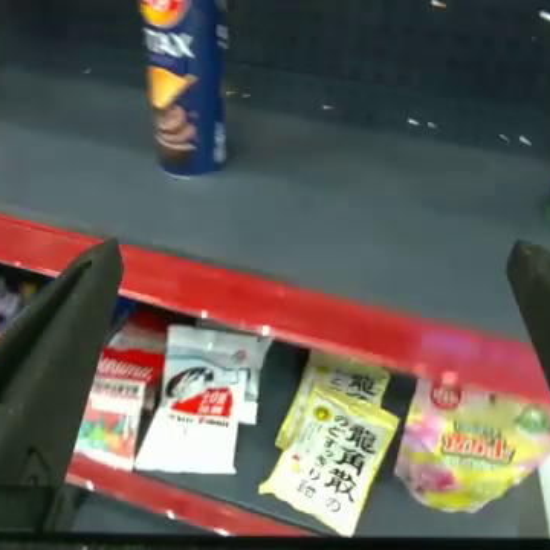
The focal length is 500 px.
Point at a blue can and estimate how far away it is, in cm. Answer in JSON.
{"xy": [185, 29], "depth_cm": 39.0}
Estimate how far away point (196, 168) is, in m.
0.474
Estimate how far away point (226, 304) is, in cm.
38.6
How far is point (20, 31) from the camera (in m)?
0.677
